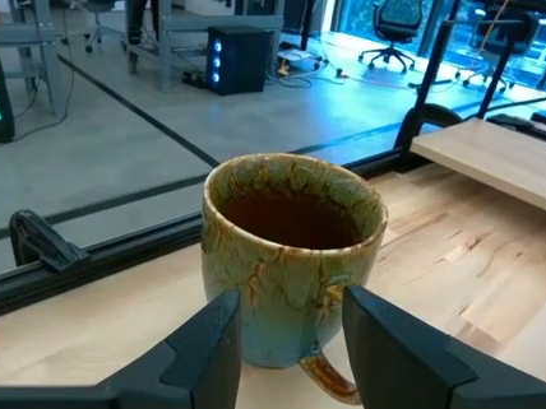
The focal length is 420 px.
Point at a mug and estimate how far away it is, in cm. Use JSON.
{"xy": [294, 273], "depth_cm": 18.8}
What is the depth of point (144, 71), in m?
3.580
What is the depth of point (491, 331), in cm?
31.4
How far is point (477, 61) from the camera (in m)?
4.432
